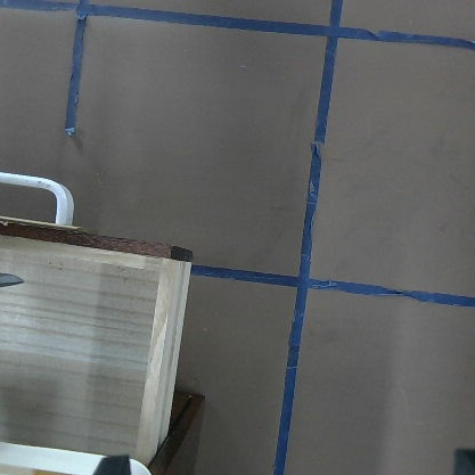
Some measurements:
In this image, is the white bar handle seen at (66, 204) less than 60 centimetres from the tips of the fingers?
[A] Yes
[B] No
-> A
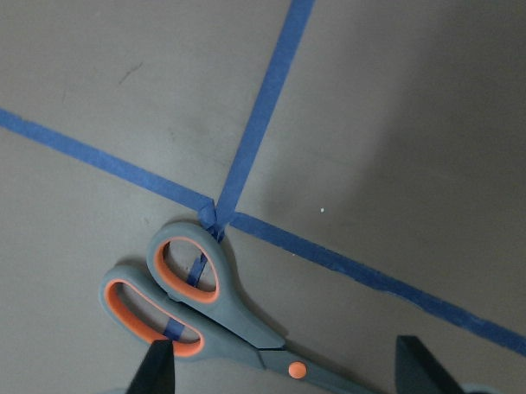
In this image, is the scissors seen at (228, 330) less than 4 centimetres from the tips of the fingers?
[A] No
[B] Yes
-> A
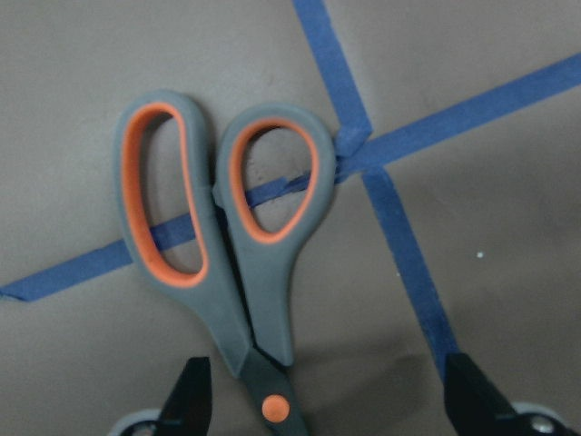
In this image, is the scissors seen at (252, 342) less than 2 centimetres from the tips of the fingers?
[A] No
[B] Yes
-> A
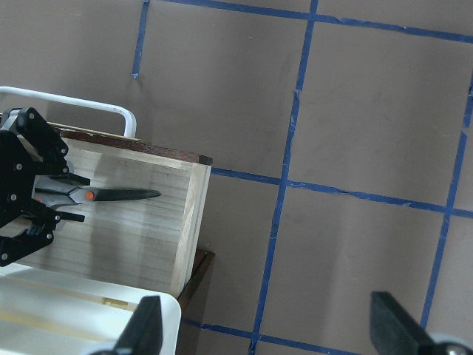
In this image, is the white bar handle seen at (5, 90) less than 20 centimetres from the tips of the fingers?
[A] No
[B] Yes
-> A
